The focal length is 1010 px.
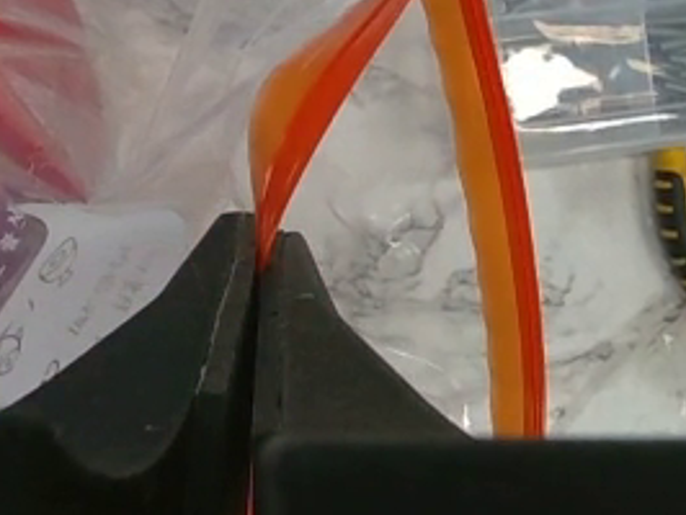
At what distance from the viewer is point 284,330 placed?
10.1 centimetres

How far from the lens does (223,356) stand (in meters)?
0.094

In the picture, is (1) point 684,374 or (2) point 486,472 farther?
(1) point 684,374

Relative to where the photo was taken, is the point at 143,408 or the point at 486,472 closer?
the point at 486,472

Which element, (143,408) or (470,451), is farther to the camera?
(143,408)

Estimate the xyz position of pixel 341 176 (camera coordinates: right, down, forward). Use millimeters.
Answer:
(-1, -30, 367)

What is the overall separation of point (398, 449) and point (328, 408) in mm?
50

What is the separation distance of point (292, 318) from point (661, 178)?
0.302 m

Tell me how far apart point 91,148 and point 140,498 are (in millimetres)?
302

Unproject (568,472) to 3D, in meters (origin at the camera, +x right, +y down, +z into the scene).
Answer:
(0.007, 0.007, 0.033)

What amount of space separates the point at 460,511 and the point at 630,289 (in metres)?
0.374

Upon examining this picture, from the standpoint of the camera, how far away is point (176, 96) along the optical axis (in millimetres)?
350

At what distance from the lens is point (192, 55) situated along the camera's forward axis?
350mm

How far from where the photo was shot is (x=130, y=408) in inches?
3.22

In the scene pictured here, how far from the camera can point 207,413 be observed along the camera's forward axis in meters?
0.082

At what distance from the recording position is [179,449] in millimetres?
69

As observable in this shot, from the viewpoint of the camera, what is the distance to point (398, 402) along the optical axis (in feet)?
0.281

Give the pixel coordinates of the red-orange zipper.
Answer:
(475, 142)
